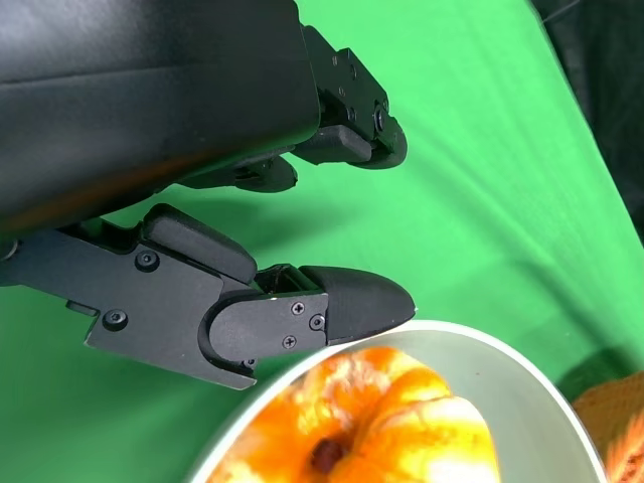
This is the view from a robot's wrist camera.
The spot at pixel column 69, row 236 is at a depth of 3.5 inches.
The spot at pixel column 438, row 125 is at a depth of 12.1 inches.
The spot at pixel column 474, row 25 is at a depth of 13.9 inches.
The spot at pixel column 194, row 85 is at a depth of 2.8 inches.
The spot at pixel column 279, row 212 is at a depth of 9.3 inches.
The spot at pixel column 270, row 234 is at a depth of 9.1 inches.
